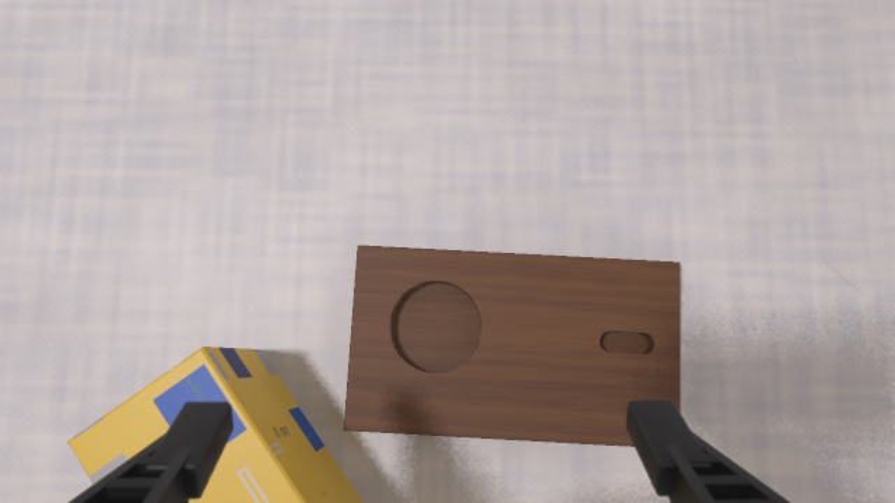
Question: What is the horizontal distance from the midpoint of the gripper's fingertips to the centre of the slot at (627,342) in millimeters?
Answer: 68

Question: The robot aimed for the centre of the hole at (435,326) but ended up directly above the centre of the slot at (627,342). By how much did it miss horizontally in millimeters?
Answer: 68

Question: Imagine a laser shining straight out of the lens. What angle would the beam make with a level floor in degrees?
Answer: 81

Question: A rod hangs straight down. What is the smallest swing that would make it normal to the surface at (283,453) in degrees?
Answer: 90

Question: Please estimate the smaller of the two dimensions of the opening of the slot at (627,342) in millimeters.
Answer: 8

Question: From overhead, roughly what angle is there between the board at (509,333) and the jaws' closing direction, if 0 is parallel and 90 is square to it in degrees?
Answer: 3

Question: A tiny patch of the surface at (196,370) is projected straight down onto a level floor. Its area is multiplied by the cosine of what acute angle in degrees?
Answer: 0

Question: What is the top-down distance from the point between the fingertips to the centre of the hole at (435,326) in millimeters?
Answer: 23

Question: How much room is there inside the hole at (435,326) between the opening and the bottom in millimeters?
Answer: 8

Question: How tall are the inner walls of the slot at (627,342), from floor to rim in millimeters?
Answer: 8

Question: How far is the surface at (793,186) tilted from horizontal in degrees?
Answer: 0

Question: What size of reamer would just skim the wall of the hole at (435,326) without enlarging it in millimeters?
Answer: 33

